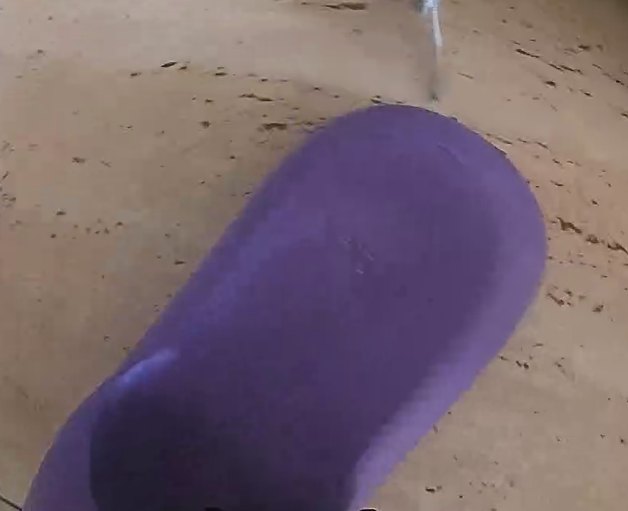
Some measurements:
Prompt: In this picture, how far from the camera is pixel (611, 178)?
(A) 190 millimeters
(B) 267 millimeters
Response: A

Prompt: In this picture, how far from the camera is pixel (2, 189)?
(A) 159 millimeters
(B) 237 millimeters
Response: B

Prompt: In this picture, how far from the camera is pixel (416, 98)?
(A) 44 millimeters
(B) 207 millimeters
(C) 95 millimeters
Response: B

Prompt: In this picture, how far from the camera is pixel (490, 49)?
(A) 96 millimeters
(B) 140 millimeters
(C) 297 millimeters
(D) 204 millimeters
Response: D

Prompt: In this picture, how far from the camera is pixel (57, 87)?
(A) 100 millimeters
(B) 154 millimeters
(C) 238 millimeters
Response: C

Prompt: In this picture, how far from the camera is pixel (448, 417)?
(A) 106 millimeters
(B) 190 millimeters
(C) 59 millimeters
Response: B

